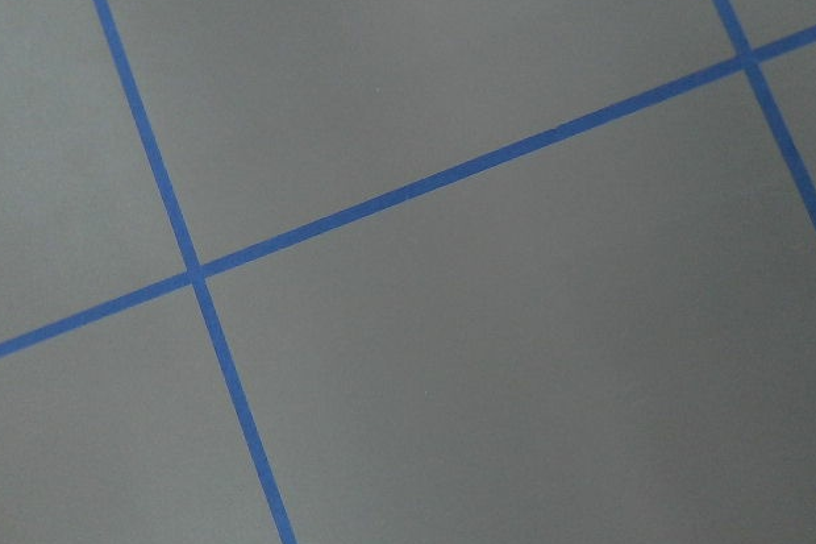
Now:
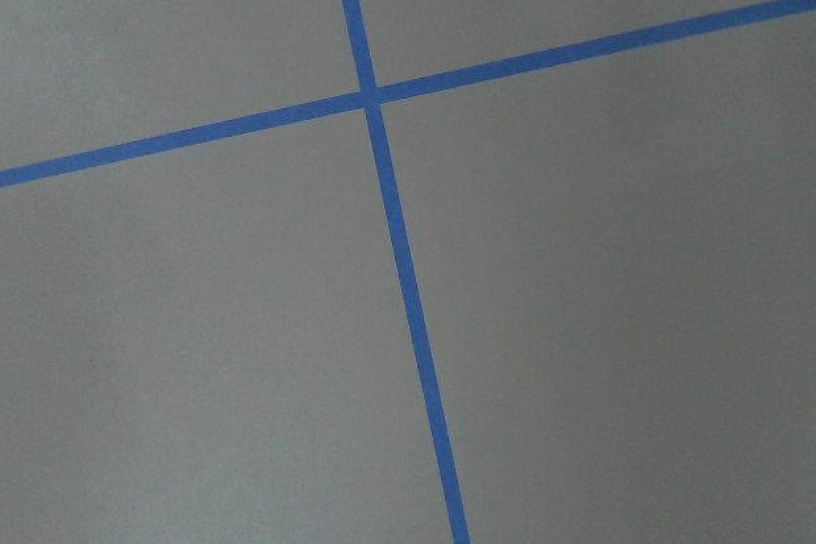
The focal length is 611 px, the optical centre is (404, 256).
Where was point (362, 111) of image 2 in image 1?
[190, 287]
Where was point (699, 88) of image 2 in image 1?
[460, 226]
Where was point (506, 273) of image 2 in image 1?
[328, 407]
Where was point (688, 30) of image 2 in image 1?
[443, 181]
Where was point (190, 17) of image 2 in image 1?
[43, 234]
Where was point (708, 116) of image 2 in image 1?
[473, 248]
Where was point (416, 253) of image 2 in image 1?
[251, 402]
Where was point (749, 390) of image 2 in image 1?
[556, 481]
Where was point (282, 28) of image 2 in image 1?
[116, 231]
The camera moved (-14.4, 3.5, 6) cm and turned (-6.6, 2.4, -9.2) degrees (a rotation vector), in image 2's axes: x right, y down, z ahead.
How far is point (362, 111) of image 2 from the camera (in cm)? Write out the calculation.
Same point in image 1: (190, 287)
Lens distortion: small
With the camera's turn undone = (190, 287) rotated by (6.6, -2.4, 9.2) degrees = (163, 179)
Shift in x = 163 − 362 = -199 px
Pixels from centre = 163 − 404 = -241 px
Depth = (focal length × move right − pixels from centre × move ahead) / shift = (611 × (-14.4) − (-241) × 6) / (-199) = (-8798.4 − (-1446)) / (-199) = -7352.4 / (-199) = 36.9 cm
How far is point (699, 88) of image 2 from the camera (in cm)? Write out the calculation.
Same point in image 1: (460, 226)
Lens distortion: small
With the camera's turn undone = (460, 226) rotated by (6.6, -2.4, 9.2) degrees = (445, 163)
Shift in x = 445 − 699 = -254 px
Pixels from centre = 445 − 404 = 41 px
Depth = (focal length × move right − pixels from centre × move ahead) / shift = (611 × (-14.4) − 41 × 6) / (-254) = (-8798.4 − 246) / (-254) = -9044.4 / (-254) = 35.6 cm
